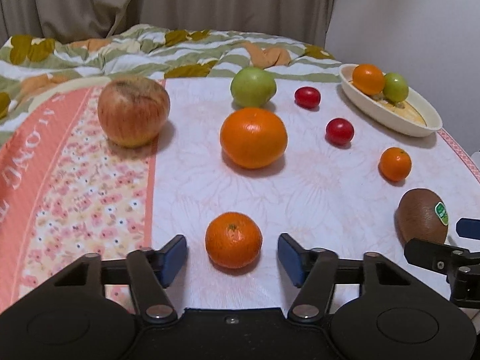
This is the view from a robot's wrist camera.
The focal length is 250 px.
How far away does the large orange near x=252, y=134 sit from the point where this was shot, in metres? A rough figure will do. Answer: Estimated at 0.20 m.
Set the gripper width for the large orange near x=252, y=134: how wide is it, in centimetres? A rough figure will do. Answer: 6 cm
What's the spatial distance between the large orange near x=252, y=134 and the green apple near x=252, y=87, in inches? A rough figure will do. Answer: Roughly 4 in in a straight line.
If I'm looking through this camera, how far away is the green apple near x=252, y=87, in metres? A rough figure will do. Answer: The camera is 0.26 m from the green apple near x=252, y=87.
